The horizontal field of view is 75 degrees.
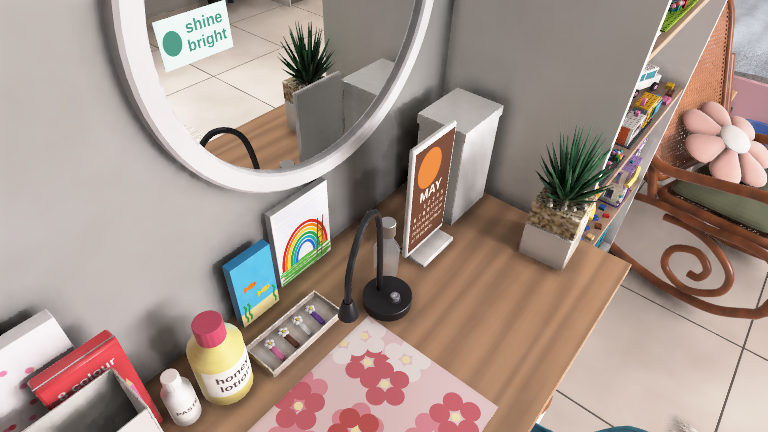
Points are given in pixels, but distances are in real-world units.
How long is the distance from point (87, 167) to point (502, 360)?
70.5cm

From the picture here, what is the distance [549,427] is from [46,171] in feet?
5.017

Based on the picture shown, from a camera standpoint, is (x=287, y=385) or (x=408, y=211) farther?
(x=408, y=211)

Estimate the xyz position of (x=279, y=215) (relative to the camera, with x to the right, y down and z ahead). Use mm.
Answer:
(-183, -1, 885)

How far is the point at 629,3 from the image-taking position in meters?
0.834

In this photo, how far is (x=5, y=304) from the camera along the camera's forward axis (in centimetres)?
59.1

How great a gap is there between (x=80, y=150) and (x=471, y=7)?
0.770 meters

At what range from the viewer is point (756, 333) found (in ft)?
6.106

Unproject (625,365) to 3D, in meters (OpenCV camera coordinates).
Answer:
(0.837, 0.518, 1.747)

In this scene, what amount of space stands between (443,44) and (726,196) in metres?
1.292

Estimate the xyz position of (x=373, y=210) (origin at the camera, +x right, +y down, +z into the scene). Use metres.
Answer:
(-0.016, -0.009, 0.789)

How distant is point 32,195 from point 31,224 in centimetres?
3.7

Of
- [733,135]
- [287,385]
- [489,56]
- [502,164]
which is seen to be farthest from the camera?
[733,135]

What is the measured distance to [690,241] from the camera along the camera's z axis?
7.257 feet

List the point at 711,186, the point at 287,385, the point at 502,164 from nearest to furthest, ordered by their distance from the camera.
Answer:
the point at 287,385
the point at 502,164
the point at 711,186

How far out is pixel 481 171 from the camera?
1138 mm

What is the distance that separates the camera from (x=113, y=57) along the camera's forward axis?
1.831 feet

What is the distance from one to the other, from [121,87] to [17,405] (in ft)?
1.329

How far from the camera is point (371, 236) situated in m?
1.109

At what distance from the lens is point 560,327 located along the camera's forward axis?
944mm

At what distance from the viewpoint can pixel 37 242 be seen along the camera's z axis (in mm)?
588

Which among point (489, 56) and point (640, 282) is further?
point (640, 282)

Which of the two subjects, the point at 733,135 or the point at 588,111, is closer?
the point at 588,111
